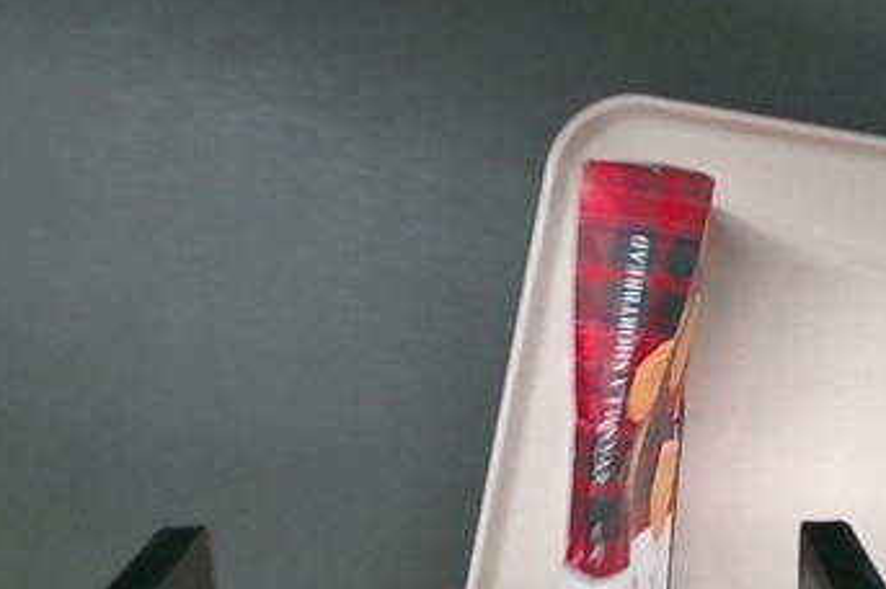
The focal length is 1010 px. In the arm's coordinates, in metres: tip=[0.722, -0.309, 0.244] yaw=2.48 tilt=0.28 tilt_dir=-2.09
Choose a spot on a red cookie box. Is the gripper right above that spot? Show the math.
Red cookie box: pixel (623, 435)
Spot straight below the gripper: (566, 413)
Error right in the image ≈ 0.021 m
Error up in the image ≈ 0.002 m
Image right, in the arm's axes = (cos(yaw), sin(yaw)) = (cos(2.48), sin(2.48)) = (-0.789, 0.614)
Image up, in the arm's axes = (-sin(yaw), cos(yaw)) = (-0.614, -0.789)
Move = error right × image right + error up × image up = 0.021 × (-0.789, 0.614) + 0.002 × (-0.614, -0.789) = (-0.018, 0.011) m
Goal = tip + move = (0.722, -0.309) + (-0.018, 0.011) = (0.704, -0.298) m
Distance to move = √((-0.018)² + 0.011²) = 0.021 m
Lined up (within 0.02 m)? 0.021 ≥ 0.02, so no
